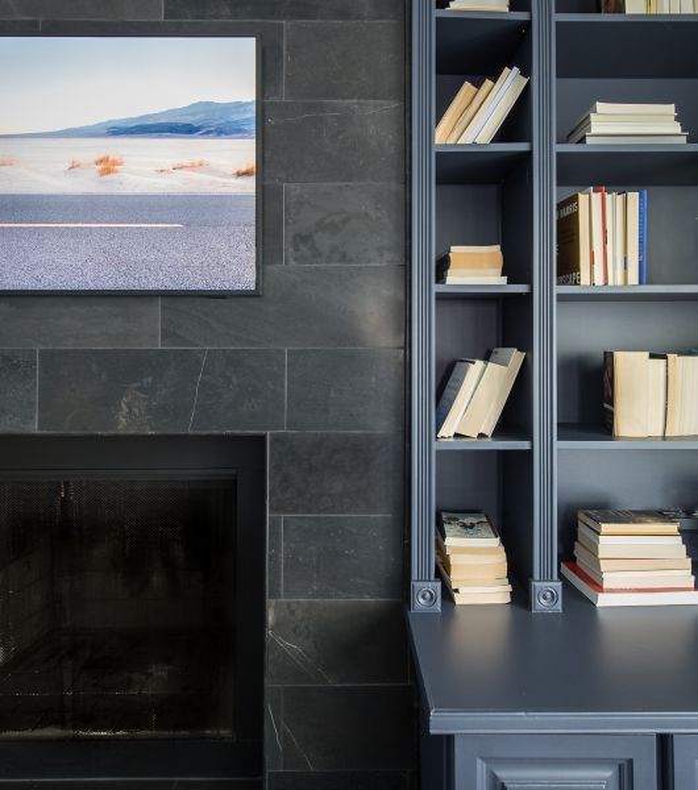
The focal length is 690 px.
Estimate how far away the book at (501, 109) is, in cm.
173.6
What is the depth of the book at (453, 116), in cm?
174.6
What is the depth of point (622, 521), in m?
1.737
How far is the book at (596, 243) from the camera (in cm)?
174.2
